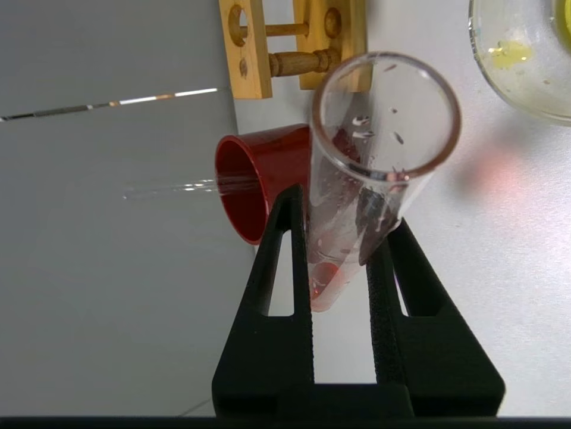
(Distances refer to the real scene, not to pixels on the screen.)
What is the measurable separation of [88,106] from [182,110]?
9.3cm

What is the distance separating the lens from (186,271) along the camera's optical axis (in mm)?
485

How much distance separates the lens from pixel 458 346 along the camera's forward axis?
73 millimetres

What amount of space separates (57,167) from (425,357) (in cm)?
40.8

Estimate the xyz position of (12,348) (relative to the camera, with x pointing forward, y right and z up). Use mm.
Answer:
(405, -282, -138)

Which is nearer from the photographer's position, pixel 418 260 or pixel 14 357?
pixel 418 260

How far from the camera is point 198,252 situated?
1.598ft

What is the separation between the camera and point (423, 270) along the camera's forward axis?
92 mm

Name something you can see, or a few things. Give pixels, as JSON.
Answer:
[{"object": "container", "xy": [517, 77]}]

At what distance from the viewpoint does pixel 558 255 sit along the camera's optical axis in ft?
0.632

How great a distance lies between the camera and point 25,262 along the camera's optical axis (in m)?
0.392

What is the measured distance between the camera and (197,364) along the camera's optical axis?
20.89 inches

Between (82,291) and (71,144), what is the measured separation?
0.159m

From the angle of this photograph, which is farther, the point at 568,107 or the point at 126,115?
the point at 126,115

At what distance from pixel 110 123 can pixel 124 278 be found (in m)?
0.174

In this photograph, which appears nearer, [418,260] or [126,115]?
[418,260]

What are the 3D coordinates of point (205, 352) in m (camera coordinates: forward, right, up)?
(0.532, -0.109, -0.189)

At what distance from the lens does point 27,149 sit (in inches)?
14.47
